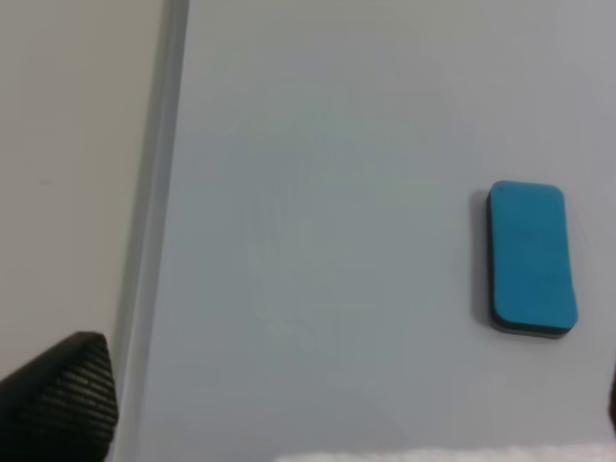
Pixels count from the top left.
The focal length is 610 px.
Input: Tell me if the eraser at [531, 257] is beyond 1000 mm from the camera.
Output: no
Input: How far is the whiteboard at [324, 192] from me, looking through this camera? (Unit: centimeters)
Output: About 46.0 cm.
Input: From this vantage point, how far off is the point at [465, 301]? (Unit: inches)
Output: Depth: 16.5 in.
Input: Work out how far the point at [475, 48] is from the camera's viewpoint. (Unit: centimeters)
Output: The point at [475, 48] sits about 51.7 cm away.
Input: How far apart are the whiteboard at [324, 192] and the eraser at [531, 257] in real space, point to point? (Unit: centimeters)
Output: Roughly 15.3 cm in a straight line.
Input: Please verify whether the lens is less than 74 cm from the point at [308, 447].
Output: yes
